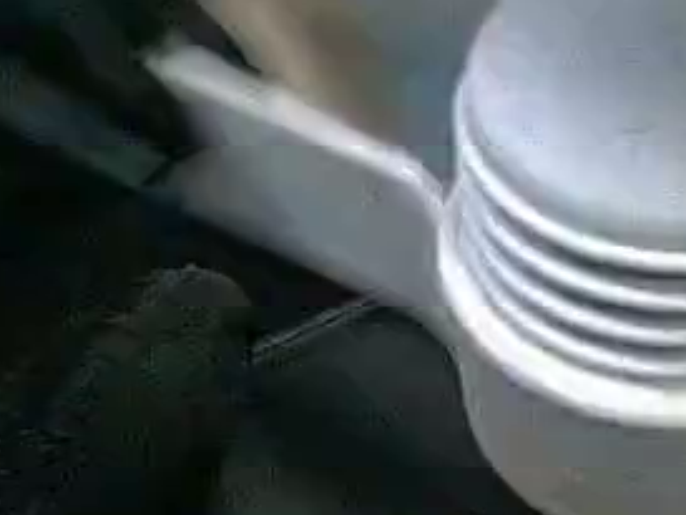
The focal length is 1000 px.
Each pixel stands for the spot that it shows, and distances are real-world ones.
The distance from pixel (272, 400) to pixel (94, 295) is 1.7 inches.
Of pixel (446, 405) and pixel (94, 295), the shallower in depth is pixel (446, 405).
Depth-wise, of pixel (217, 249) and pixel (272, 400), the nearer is pixel (272, 400).
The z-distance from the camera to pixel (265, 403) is 6.6 inches.
